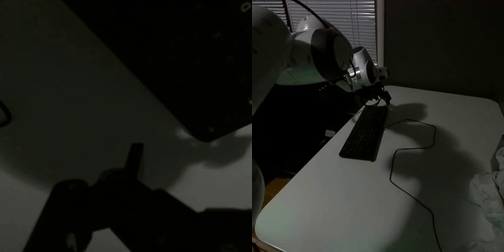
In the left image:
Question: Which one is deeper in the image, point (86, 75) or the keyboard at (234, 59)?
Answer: point (86, 75)

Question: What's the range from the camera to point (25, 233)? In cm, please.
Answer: 49.2 cm

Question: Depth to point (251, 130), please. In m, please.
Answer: 0.218 m

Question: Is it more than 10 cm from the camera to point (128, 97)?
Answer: yep

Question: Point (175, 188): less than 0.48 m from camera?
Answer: yep

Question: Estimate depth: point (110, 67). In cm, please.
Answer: 18.3 cm

